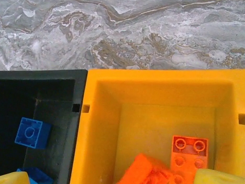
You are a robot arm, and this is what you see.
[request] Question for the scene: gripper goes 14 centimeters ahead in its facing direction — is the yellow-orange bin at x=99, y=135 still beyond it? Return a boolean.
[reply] false
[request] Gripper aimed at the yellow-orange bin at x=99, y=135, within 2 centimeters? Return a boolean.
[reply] false
